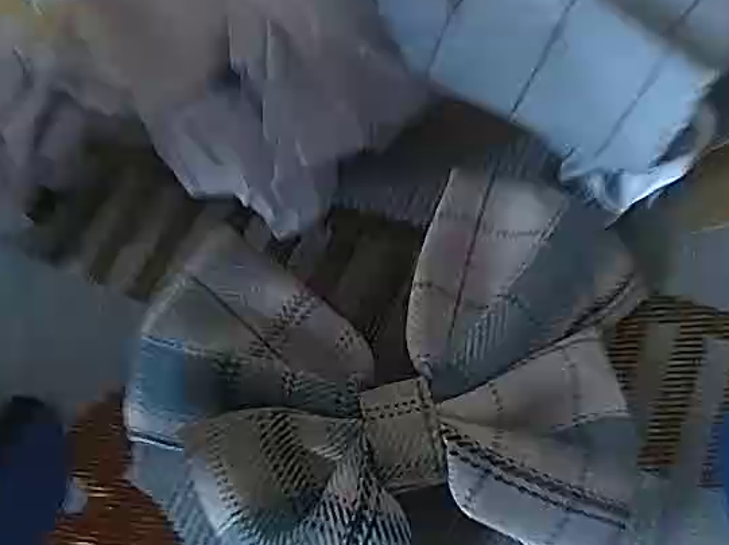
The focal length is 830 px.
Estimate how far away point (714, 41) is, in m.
0.103
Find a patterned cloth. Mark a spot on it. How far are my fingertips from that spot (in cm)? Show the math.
Where the fingertips would meet: pixel (392, 393), depth ≈ 12.9 cm
Patterned cloth: pixel (510, 411), depth ≈ 11.5 cm
Forward = object depth − fingertip depth = 11.5 − 12.9 = -1.4 cm
Right of the fingertips ≈ 1.7 cm
Down from the fingertips ≈ -0.1 cm
Distance = √(forward² + right² + down²) = √((-1.4)² + 1.7² + (-0.1)²) = 2.2 cm
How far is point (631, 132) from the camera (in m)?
0.106
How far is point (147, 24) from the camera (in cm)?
12.6
